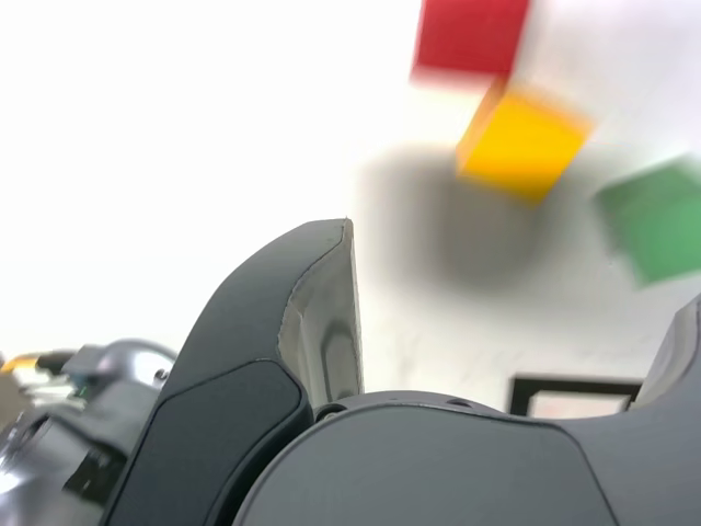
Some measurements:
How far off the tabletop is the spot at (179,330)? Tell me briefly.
Relative to the tabletop, the height of the spot at (179,330) is 0.0 cm.

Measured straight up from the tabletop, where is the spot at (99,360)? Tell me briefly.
Relative to the tabletop, the height of the spot at (99,360) is 1.6 cm.

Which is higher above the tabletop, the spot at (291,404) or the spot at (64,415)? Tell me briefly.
The one that's higher is the spot at (291,404).

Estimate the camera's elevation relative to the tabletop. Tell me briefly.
The camera is 23.4 cm above the tabletop.

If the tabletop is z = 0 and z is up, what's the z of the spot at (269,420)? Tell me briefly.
Relative to the tabletop, the height of the spot at (269,420) is 19.5 cm.

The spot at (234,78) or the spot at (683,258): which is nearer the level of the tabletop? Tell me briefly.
Of the spot at (234,78) and the spot at (683,258), the spot at (234,78) is lower.

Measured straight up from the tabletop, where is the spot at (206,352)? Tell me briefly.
The spot at (206,352) is 18.2 cm above the tabletop.

